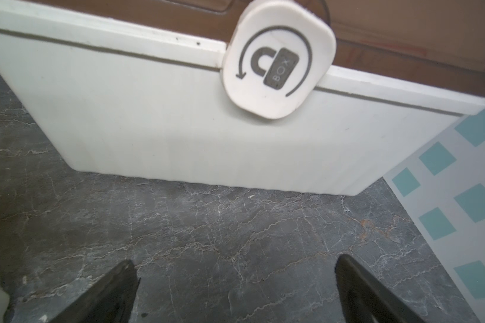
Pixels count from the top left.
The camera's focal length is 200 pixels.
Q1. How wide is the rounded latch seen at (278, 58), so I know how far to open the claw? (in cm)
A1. Looks like 5.2 cm.

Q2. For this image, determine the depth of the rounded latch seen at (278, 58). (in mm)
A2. Estimated at 103 mm.

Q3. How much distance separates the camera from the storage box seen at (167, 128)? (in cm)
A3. Approximately 14.6 cm.

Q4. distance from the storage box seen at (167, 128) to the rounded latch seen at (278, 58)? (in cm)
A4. Approximately 8.7 cm.

